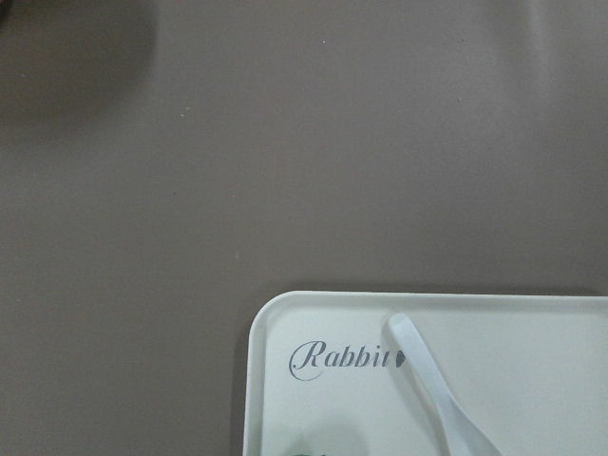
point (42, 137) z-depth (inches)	13.0
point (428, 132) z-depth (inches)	14.4
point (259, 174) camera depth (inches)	13.5
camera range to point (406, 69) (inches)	14.7
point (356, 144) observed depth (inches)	14.0
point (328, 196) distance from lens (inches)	13.6
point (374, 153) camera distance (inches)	14.0
